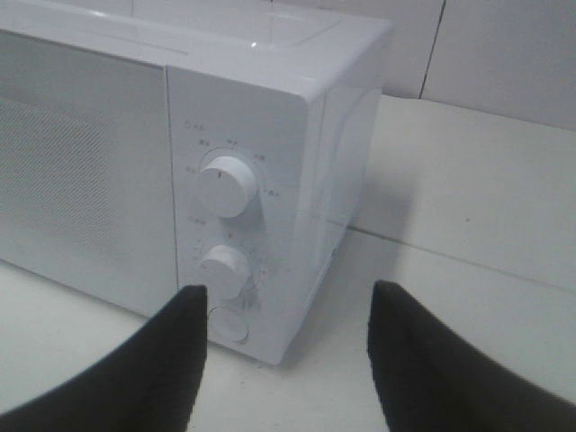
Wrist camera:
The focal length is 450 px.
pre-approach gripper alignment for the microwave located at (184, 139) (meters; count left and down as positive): [0.063, -0.005]
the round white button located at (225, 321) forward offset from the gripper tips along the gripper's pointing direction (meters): 0.206
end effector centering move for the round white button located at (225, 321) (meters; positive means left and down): [0.047, 0.151]
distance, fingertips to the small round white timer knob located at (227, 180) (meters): 0.165
